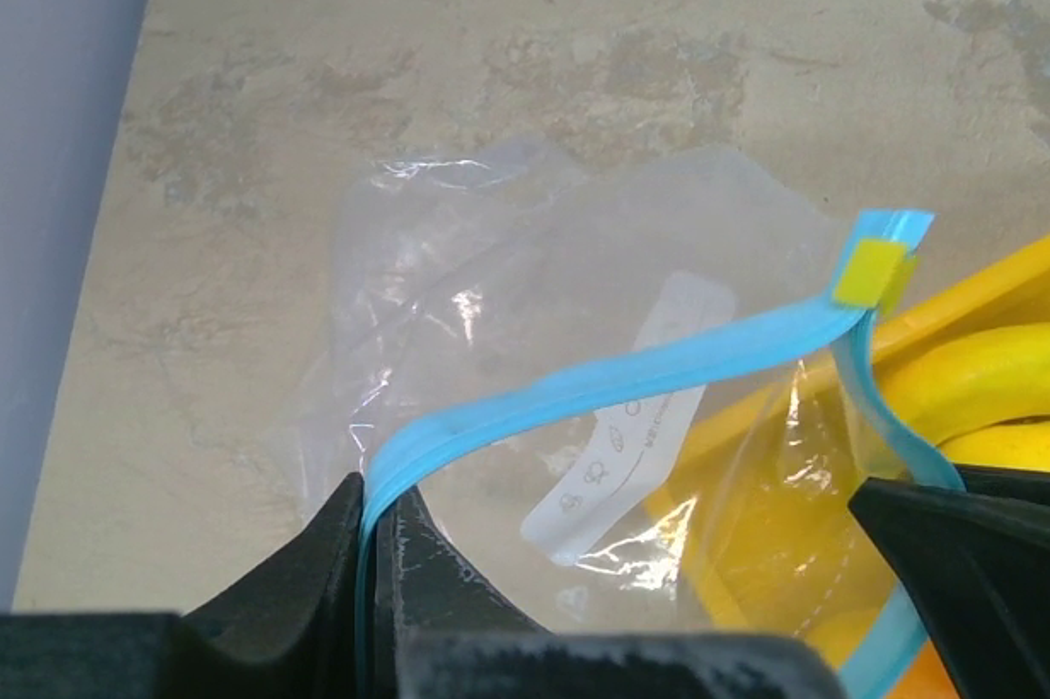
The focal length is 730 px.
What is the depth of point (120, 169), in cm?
48.9
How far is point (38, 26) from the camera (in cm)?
46.5
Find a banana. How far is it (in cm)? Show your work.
Position in the image: (1044, 369)
Endpoints: (1001, 327), (1013, 419)
Size in pixels = sqrt((1013 - 1001)**2 + (419 - 327)**2) = 93 px
True size ~ 3.4 cm
Distance = focal length * true size / size in pixels = 730 * 3.4 / 93 = 26.7 cm
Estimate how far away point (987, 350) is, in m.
0.269
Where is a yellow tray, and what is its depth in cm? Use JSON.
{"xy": [783, 565], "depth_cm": 31.6}
